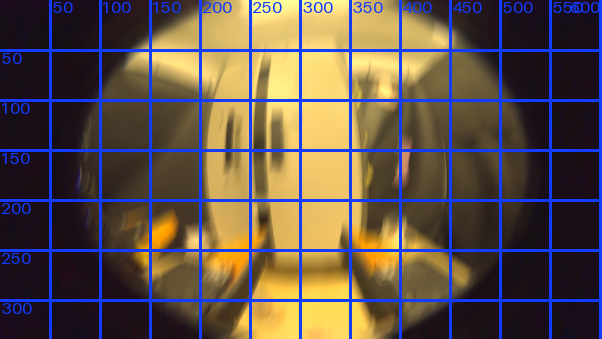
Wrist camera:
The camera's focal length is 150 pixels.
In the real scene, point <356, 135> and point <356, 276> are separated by 344mm, point to point.
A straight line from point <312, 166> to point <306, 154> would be 38mm long.
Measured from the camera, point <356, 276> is 81mm away.
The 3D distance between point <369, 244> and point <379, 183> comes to 882mm.
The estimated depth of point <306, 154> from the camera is 355mm.
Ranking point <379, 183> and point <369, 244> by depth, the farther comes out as point <379, 183>.
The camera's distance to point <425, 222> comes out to 809mm.
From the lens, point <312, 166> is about 353mm away.
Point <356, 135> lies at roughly 350mm from the camera.
